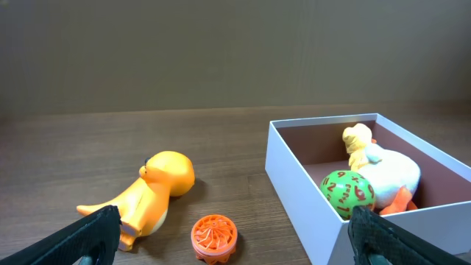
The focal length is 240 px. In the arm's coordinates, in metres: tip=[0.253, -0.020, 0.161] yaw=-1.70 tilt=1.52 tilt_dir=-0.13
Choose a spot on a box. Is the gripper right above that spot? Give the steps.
Box: at (306, 154)
Where the gripper would land: below the image
Error right in the image: about 0.123 m
Error up in the image: about 0.271 m
Image right, in the arm's axes = (cos(yaw), sin(yaw)) = (cos(-1.70), sin(-1.70)) = (-0.129, -0.992)
Image up, in the arm's axes = (-sin(yaw), cos(yaw)) = (0.992, -0.129)
Move = error right * image right + error up * image up = 0.123 * (-0.129, -0.992) + 0.271 * (0.992, -0.129) = (0.253, -0.157) m
Goal = tip + move = (0.253, -0.020) + (0.253, -0.157) = (0.506, -0.177) m
Length of the move = sqrt(0.253^2 + (-0.157)^2) = 0.298 m
Lined up (within 0.02 m)? 0.298 >= 0.02, so no
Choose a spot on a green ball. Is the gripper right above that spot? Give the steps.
Green ball: at (347, 191)
Where the gripper would land: below the image
Error right in the image: about 0.134 m
Error up in the image: about 0.143 m
Image right, in the arm's axes = (cos(yaw), sin(yaw)) = (cos(-1.70), sin(-1.70)) = (-0.129, -0.992)
Image up, in the arm's axes = (-sin(yaw), cos(yaw)) = (0.992, -0.129)
Move = error right * image right + error up * image up = 0.134 * (-0.129, -0.992) + 0.143 * (0.992, -0.129) = (0.125, -0.151) m
Goal = tip + move = (0.253, -0.020) + (0.125, -0.151) = (0.378, -0.171) m
Length of the move = sqrt(0.125^2 + (-0.151)^2) = 0.196 m
Lined up (within 0.02 m)? 0.196 >= 0.02, so no
